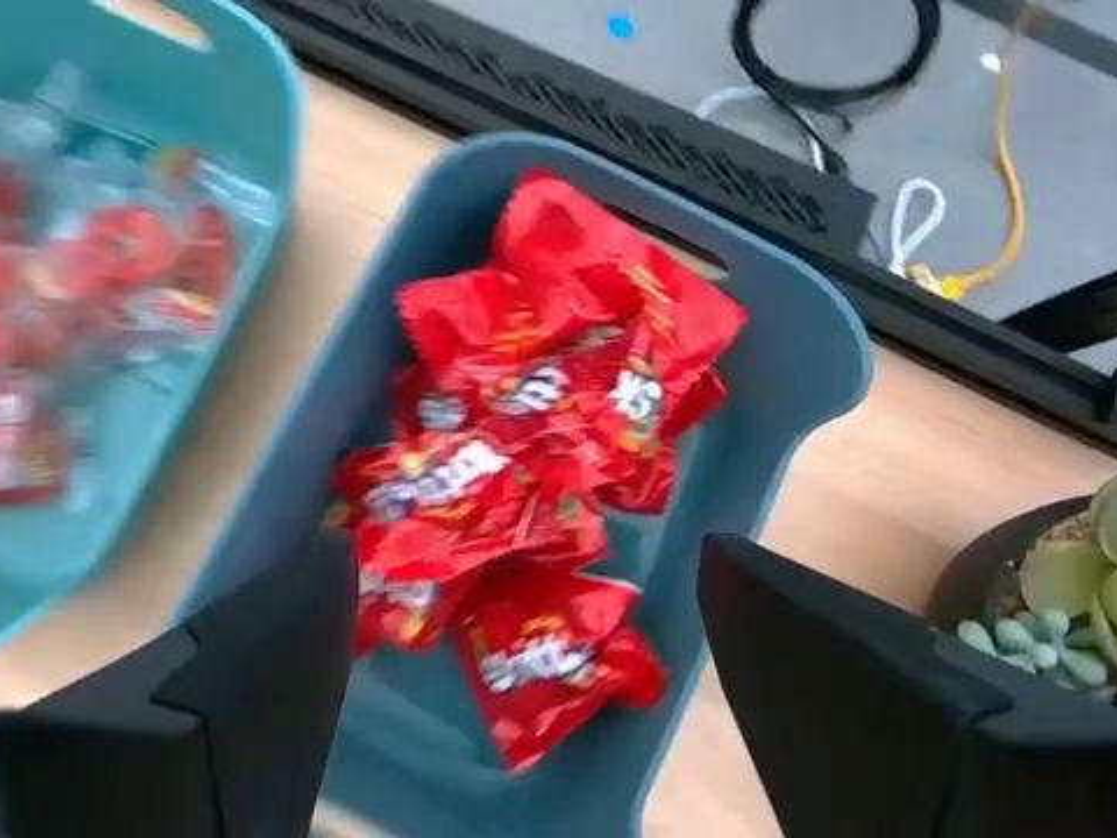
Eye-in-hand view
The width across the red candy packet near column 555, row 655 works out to 6 cm.
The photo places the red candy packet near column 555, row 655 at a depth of 23 cm.
